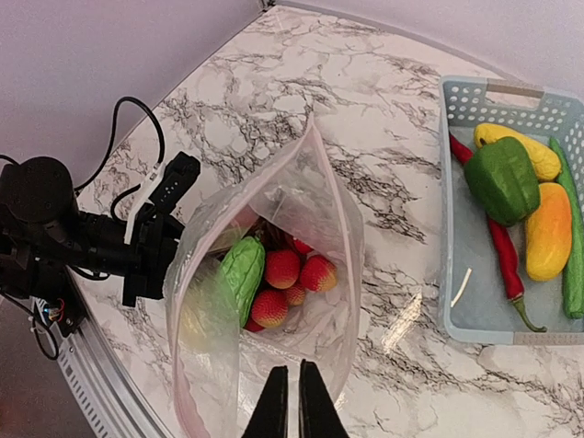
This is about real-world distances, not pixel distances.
Can you measure pixel (406, 109) to pixel (507, 86)?
15.3 cm.
Depth check: is pixel (100, 20) in front of pixel (507, 86) from the camera's point of view? (yes/no)
No.
How far is pixel (109, 21) from me, looking through this camera?
46.2 cm.
Depth reading at pixel (126, 305)?
26.1 cm.
Would you say pixel (406, 109) is behind pixel (77, 146), depth-wise, from the camera's view? (yes/no)
No.
How far is pixel (523, 66) from where the picture was taken?
38.0 cm.
